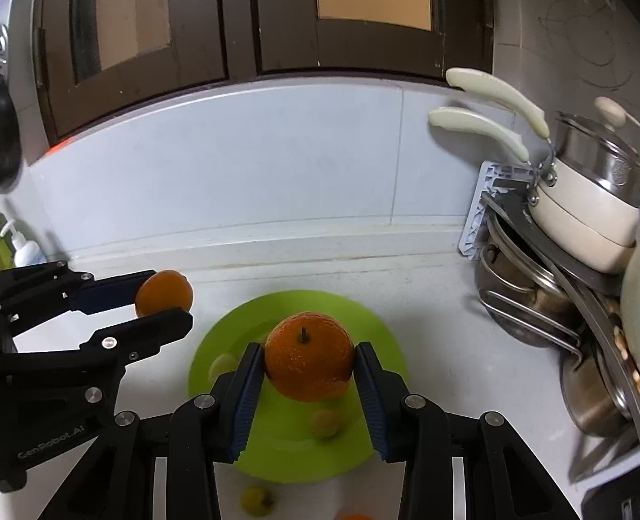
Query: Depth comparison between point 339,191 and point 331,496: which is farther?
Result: Point 339,191 is the farther one.
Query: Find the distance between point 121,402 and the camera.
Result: Roughly 22.4 cm from the viewpoint.
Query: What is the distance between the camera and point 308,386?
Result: About 10.0 cm.
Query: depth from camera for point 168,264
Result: Approximately 38.7 cm.
